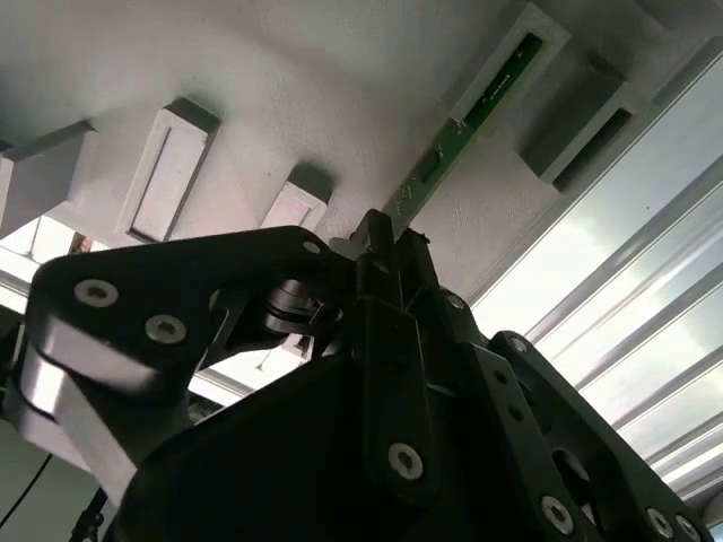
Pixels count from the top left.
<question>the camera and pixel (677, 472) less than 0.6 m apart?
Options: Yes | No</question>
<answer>Yes</answer>
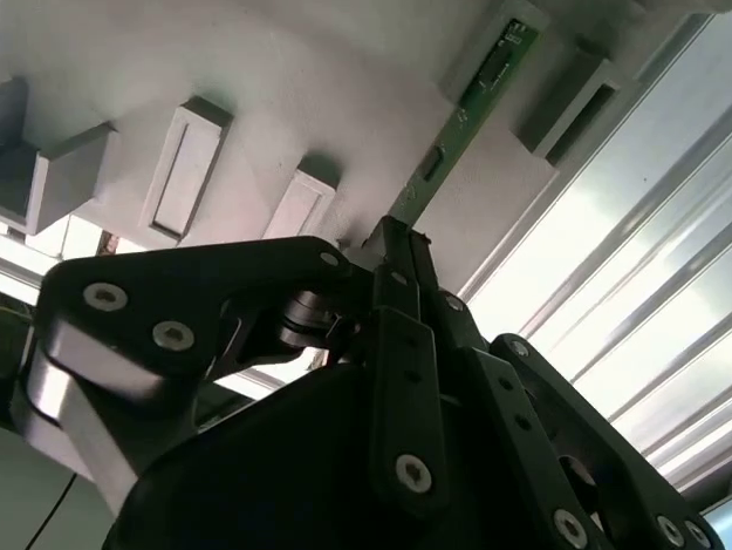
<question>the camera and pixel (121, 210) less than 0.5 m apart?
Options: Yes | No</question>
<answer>Yes</answer>
